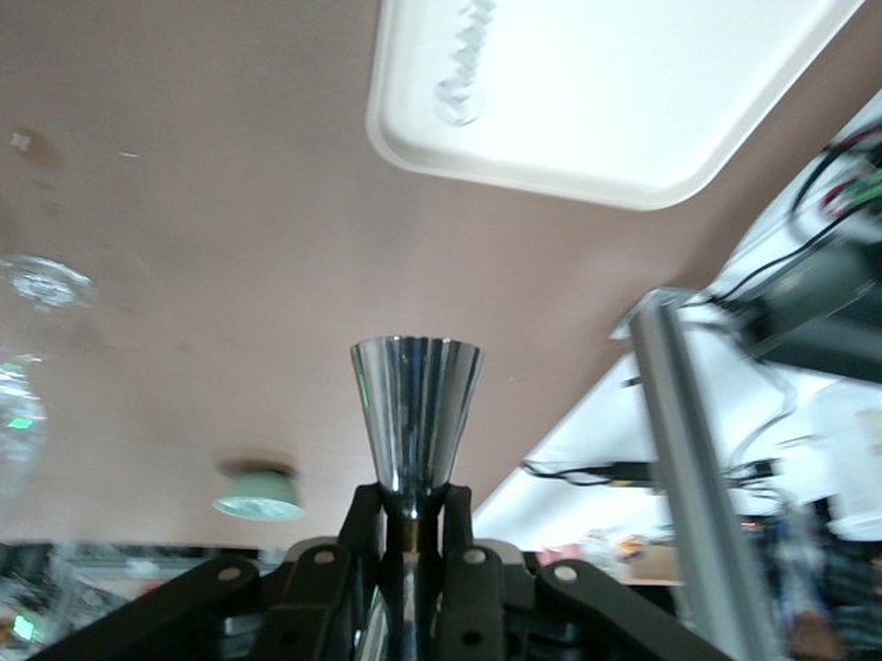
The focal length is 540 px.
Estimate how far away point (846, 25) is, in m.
0.27
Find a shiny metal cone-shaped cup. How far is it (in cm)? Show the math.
Pixel: (415, 379)
Endpoints: (410, 518), (418, 338)
Span in the image = √((418 − 410)² + (518 − 338)²) = 180 px
Actual span ≈ 5.2 cm
Depth = focal length × actual span ÷ span in the image = 540 × 5.2 ÷ 180 = 15.6 cm
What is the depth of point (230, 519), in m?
1.20
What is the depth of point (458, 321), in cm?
50.5
